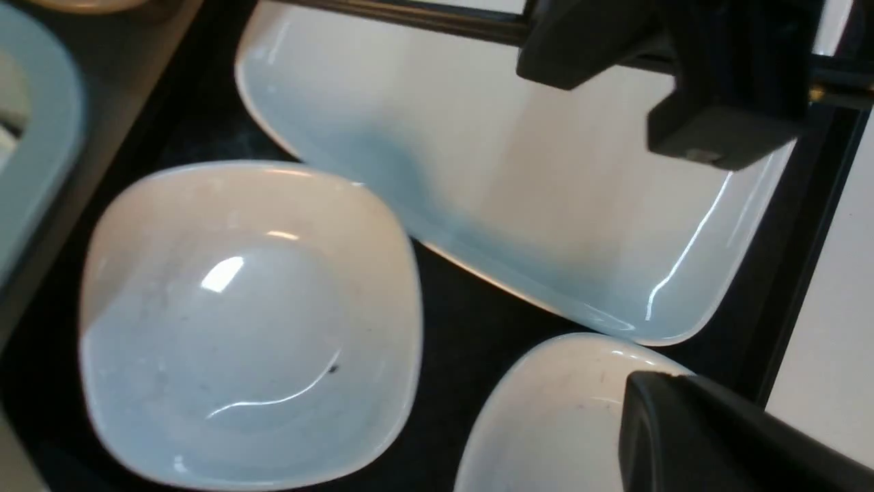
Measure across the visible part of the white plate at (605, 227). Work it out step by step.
Physical span ≈ 24.1 cm
Edges: (247, 28), (743, 255)
Apparent span = sqrt((743 - 247)^2 + (255 - 28)^2) = 545 px
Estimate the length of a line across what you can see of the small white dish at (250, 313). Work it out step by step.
Physical span ≈ 12.7 cm
Edges: (80, 325), (420, 325)
Apparent span = 420 - 80 = 340 px
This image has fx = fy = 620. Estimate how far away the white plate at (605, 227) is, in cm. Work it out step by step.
Distance from the camera = focal length * physical span / apparent span = 620 * 24.1 / 545 = 27.4 cm
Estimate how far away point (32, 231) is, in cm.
17.6
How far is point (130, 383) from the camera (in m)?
0.235
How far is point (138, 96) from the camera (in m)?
0.257
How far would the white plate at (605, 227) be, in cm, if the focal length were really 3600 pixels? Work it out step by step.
Distance from the camera = focal length * physical span / apparent span = 3600 * 24.1 / 545 = 159.2 cm
